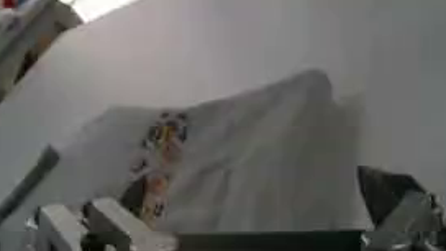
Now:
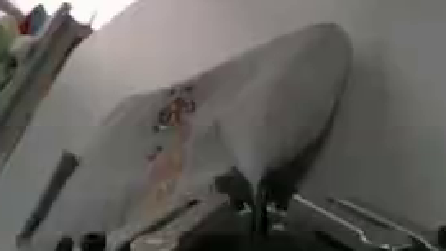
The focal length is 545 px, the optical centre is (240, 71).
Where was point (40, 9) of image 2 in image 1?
out of view
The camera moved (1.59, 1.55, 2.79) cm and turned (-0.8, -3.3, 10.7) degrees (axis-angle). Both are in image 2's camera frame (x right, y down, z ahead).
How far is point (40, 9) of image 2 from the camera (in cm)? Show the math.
In image 1: out of view, so can't triangulate
Depth: about 150.0 cm
